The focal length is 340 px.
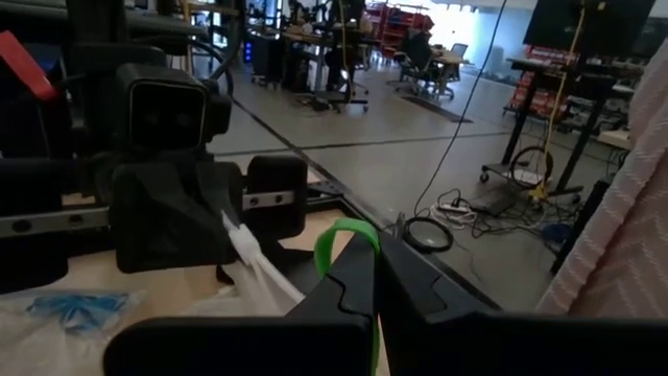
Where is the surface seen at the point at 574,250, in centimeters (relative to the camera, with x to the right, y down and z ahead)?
(60.2, 15.7, 85.6)

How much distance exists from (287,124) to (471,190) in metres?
1.896

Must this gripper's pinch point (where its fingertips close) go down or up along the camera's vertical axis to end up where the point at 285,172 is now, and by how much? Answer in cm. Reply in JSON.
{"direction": "up", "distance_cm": 3.0}

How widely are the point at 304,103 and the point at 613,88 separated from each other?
3097 mm

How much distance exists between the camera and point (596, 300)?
2.722ft

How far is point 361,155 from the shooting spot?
9.907 feet

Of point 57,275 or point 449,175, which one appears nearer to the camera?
point 57,275

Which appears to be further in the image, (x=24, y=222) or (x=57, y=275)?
(x=57, y=275)

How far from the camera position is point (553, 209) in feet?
7.822

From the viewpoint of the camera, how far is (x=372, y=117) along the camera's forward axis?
4.191 metres

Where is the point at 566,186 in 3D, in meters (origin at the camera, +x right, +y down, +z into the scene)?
(1.807, -0.016, 2.664)

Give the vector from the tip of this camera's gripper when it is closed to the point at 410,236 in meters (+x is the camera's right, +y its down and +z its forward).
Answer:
(0.403, 0.253, 1.816)

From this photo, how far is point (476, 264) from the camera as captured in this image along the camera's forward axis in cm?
179.6

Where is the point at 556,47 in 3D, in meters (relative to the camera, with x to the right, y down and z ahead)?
(1.492, -0.959, 2.290)

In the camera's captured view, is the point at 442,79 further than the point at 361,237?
Yes

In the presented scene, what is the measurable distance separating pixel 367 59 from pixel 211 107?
470.7 centimetres

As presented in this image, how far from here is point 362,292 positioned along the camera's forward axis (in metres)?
0.067

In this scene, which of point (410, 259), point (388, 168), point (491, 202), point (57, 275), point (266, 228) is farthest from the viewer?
point (388, 168)

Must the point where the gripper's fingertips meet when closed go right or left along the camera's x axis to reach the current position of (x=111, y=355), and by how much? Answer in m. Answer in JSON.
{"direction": "left", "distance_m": 0.036}

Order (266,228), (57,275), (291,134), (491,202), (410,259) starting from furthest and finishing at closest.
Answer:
(291,134) → (491,202) → (266,228) → (57,275) → (410,259)

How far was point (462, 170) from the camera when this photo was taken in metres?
2.989

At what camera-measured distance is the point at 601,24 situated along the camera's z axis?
2.018 meters

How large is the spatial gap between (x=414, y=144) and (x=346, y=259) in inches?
138.80

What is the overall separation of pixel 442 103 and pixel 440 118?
1.257 ft

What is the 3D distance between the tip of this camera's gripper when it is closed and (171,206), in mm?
115

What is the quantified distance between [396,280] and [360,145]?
3.203 meters

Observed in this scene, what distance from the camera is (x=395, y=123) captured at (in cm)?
407.9
